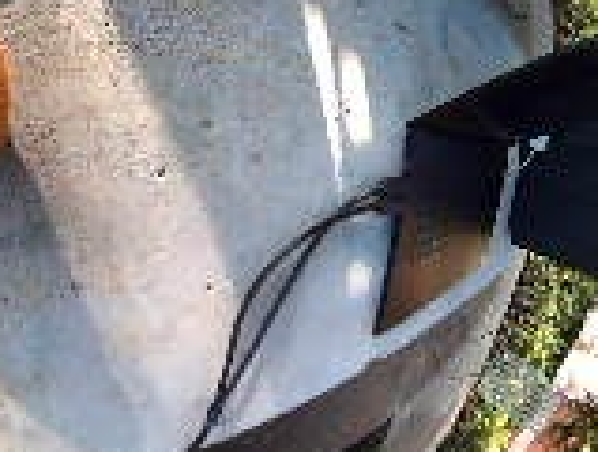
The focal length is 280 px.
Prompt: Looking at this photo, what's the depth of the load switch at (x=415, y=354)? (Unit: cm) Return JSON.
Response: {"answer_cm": null}

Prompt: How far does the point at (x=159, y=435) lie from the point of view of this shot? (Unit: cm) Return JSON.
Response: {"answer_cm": 19.2}

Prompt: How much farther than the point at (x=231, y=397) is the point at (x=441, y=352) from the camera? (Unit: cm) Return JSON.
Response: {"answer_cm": 178.7}

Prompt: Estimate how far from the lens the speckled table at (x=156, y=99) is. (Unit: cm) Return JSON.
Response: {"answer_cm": 13.6}

